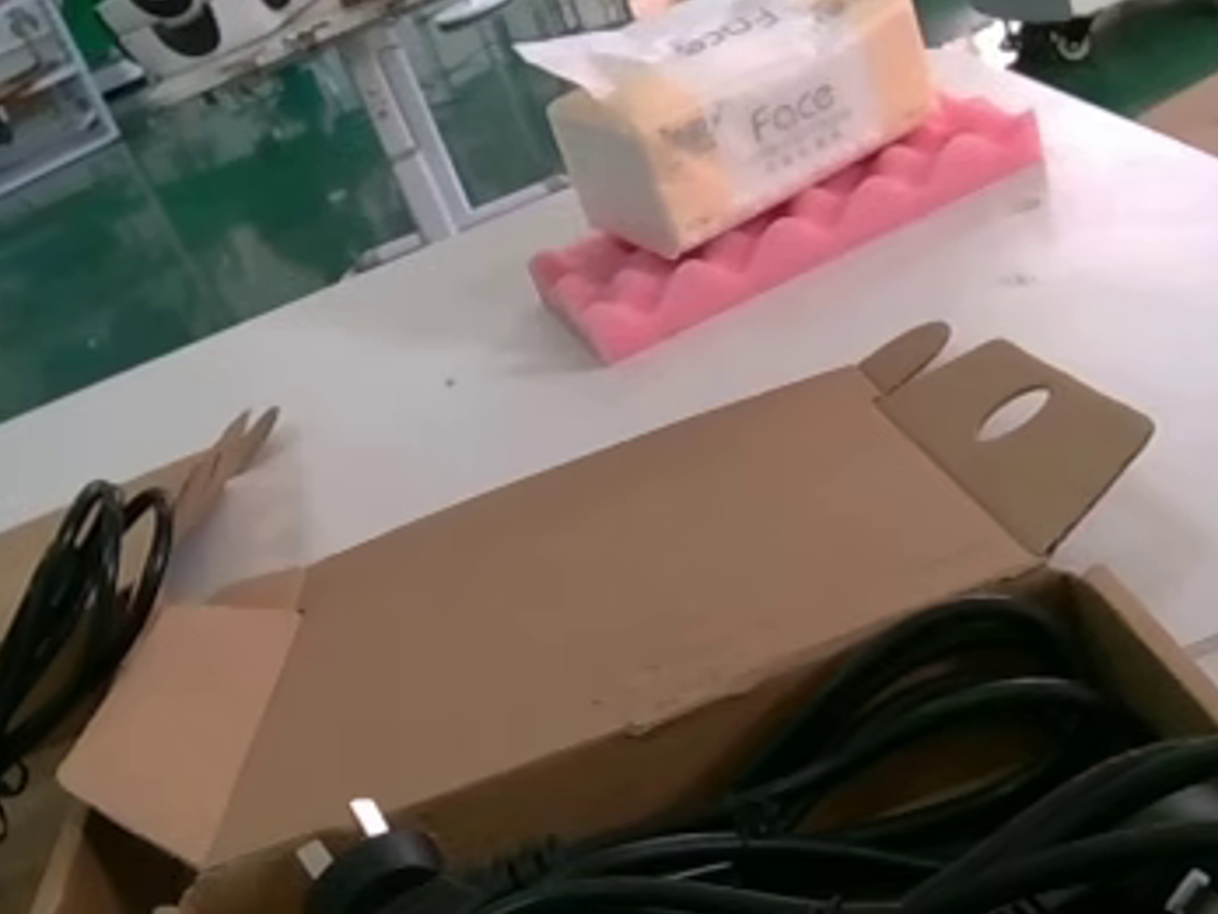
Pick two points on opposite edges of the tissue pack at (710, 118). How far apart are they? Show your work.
True size ≈ 17.4 cm
Opposite edges: (567, 160), (926, 56)
Size in pixels = √((926 − 567)² + (160 − 56)²) = 374 px
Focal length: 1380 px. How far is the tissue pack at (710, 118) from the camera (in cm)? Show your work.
Depth = focal length × true size ÷ size in pixels = 1380 × 17.4 ÷ 374 = 64.2 cm
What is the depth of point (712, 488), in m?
0.466
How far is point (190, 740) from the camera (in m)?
0.412
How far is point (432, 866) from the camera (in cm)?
31.5
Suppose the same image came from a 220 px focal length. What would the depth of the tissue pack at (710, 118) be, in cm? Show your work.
Depth = focal length × true size ÷ size in pixels = 220 × 17.4 ÷ 374 = 10.2 cm
